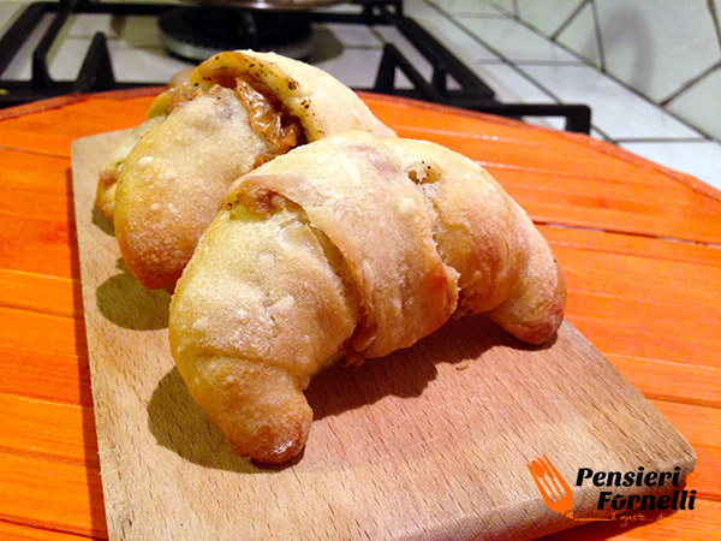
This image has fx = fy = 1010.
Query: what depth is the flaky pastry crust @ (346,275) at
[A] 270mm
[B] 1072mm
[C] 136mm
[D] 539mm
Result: [A]
